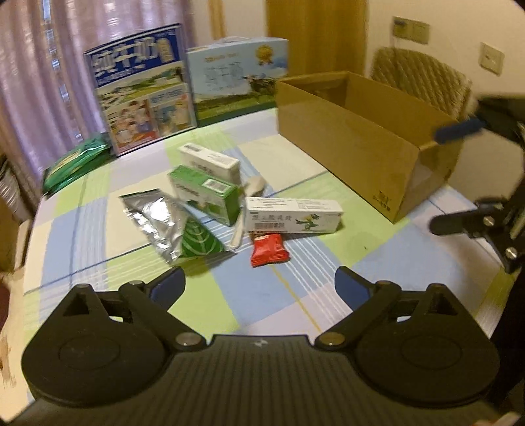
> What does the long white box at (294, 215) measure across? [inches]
1.8 in.
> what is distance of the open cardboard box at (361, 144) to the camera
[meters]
0.326 m.
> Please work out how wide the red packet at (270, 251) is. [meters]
0.040 m.
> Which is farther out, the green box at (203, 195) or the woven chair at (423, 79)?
The woven chair.
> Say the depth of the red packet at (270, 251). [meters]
0.295 m.
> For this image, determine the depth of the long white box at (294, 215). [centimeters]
29.2 cm.
